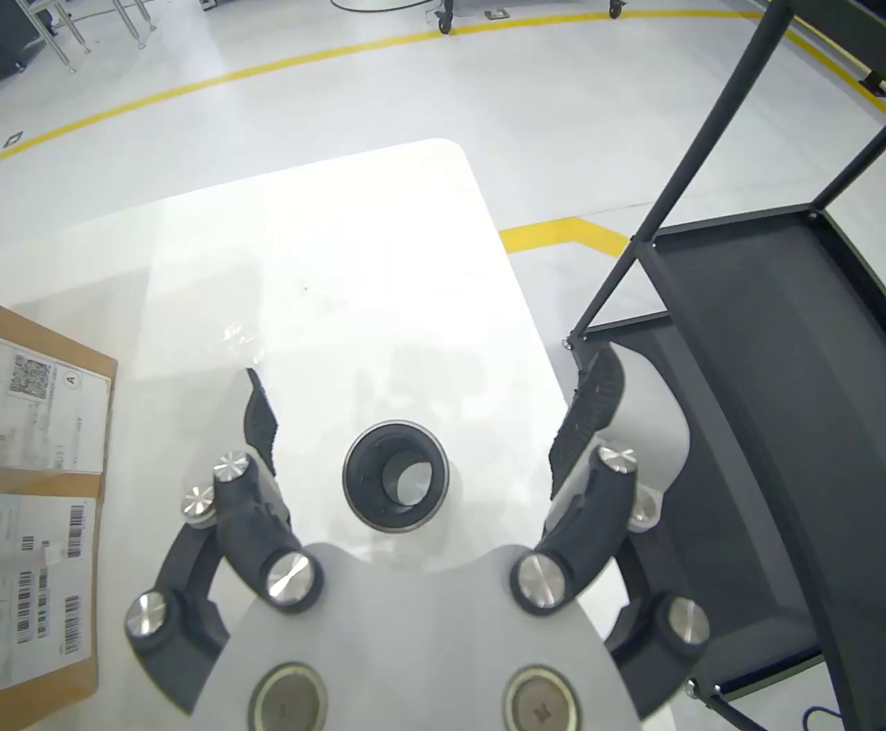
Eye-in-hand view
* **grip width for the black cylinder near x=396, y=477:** 4.9 cm
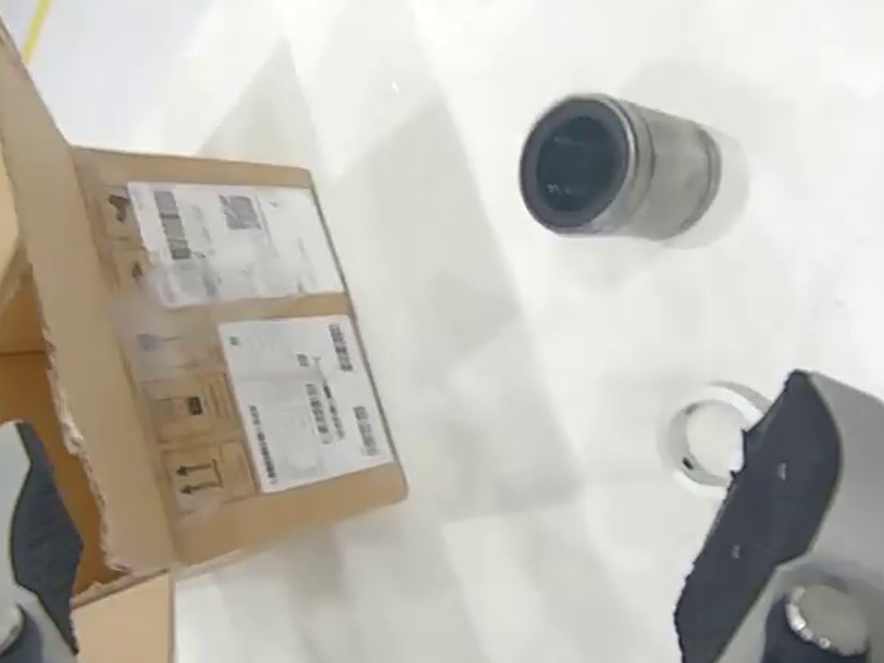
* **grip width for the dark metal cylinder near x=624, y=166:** 4.7 cm
